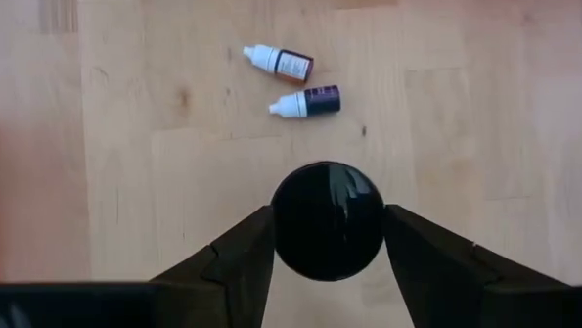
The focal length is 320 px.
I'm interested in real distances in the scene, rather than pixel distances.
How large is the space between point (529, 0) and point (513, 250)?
188mm

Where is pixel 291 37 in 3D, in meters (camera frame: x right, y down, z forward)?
(0.000, -0.092, 0.231)

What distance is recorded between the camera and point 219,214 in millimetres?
224

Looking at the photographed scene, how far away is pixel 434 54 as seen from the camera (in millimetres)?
231

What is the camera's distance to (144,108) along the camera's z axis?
0.227 m

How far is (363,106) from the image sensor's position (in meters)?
0.229

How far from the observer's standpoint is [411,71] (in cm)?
23.0

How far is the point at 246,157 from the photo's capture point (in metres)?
0.226

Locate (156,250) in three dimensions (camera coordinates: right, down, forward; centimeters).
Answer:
(-9.4, 6.0, 22.2)

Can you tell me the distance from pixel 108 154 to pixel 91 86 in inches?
1.98

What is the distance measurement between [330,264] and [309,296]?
0.124m

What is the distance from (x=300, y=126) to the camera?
0.747ft

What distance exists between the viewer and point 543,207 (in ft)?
0.740

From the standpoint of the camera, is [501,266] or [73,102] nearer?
[501,266]

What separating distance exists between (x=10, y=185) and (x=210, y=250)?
235 mm

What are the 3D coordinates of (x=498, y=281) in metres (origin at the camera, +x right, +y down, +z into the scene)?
(0.038, 0.021, 0.057)

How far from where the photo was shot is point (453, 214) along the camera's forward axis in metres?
0.225

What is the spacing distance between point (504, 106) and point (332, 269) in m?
0.203

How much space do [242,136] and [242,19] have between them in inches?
3.41

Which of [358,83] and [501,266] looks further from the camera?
[358,83]

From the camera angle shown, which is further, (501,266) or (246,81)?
(246,81)
